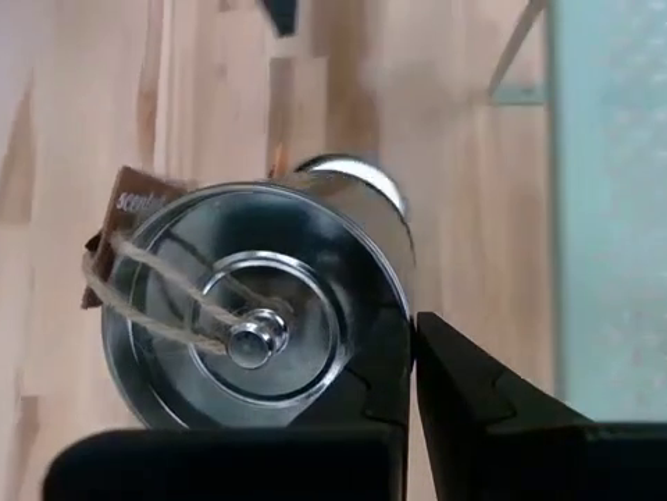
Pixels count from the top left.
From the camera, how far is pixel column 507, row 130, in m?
around 0.323 metres
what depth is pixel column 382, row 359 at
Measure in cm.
around 7.7 centimetres
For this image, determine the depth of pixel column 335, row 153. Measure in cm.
around 33.9 centimetres
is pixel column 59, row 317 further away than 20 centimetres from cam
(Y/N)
Y
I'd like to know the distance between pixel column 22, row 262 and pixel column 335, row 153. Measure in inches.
around 9.9 inches
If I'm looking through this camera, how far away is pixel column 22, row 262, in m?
around 0.361 metres
